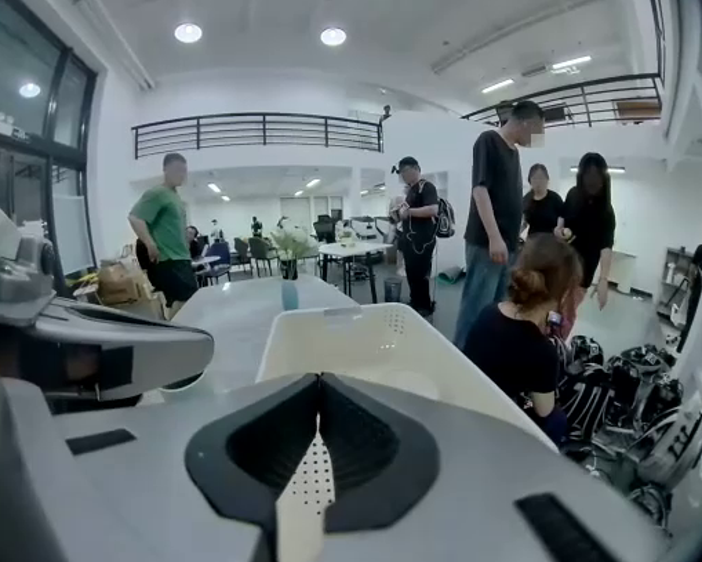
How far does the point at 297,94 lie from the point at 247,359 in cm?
544.7

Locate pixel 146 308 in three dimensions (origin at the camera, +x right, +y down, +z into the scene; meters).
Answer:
(-2.946, 0.439, 2.204)

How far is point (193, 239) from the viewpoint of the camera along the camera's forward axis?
7.939 ft

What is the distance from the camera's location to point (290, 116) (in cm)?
372.7

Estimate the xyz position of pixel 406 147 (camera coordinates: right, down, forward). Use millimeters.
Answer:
(1195, -2731, 3834)

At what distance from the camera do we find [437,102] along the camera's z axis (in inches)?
168.02

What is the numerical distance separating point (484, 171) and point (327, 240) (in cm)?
329.5

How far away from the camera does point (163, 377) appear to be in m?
0.077

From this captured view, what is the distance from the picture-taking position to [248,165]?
370.2 centimetres

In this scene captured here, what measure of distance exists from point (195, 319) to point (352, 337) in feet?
1.896

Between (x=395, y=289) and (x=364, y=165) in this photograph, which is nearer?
(x=395, y=289)

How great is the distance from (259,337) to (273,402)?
53.1 cm

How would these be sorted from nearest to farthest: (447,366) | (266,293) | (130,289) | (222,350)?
1. (447,366)
2. (222,350)
3. (266,293)
4. (130,289)

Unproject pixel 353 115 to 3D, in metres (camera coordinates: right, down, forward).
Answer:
(0.164, -3.948, 4.205)

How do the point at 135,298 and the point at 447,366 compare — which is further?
the point at 135,298

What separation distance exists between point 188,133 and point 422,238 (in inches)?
196.69

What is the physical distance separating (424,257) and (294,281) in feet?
4.674

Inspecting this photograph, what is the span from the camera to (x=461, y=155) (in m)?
2.941

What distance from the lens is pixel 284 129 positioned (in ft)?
12.415

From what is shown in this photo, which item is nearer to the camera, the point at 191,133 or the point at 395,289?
the point at 395,289

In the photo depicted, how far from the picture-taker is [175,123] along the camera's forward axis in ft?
9.267

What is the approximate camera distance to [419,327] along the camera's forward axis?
1.130 feet

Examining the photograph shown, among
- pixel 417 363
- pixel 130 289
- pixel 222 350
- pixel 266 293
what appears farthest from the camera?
pixel 130 289
